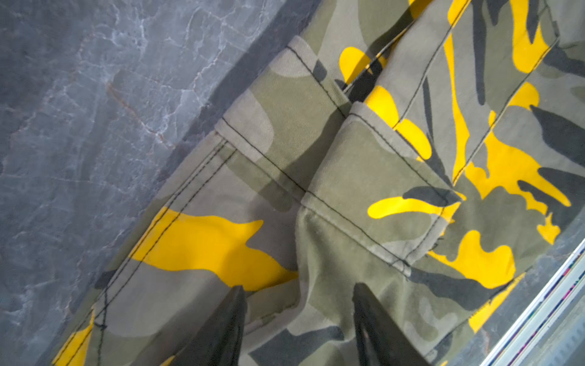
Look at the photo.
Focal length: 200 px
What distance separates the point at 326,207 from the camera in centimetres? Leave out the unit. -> 12.3
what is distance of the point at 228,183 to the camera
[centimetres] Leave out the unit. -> 12.9
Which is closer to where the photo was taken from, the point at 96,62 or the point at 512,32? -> point at 96,62
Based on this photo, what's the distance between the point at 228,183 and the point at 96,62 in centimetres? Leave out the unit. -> 9.2
